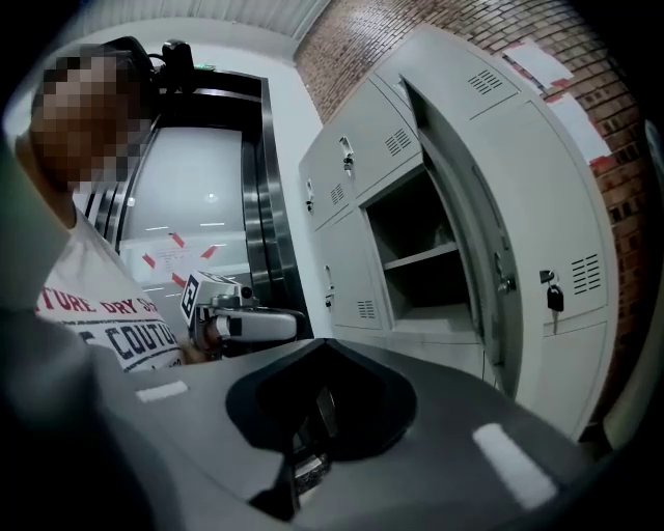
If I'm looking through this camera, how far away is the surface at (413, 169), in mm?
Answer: 349 mm
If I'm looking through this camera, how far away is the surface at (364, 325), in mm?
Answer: 542 mm
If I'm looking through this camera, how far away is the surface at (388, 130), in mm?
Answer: 374 mm
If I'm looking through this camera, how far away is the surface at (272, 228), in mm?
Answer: 697 mm
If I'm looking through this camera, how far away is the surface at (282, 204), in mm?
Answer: 735 mm
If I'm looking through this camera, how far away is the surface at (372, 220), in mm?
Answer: 527 mm
